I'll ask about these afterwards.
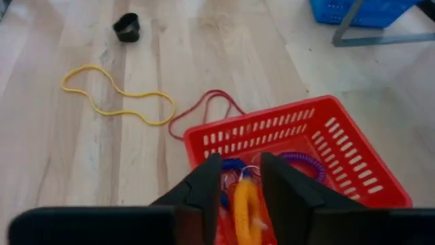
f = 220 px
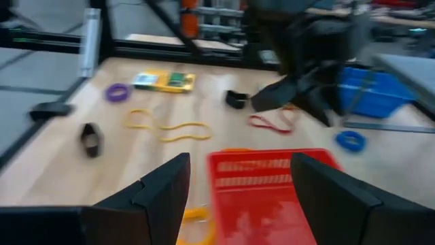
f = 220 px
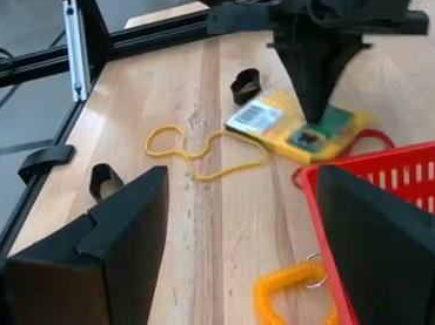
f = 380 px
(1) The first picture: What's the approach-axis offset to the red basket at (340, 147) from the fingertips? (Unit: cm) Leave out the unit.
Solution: 9.7
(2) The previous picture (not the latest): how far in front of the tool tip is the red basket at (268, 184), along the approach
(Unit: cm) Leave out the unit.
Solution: 14.2
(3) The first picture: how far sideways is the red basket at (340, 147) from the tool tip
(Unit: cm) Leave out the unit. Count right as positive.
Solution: +10.8
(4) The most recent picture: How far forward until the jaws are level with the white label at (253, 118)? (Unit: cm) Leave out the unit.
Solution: 25.7
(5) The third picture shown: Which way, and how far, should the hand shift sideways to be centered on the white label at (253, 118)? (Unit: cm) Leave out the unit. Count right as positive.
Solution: +3.7
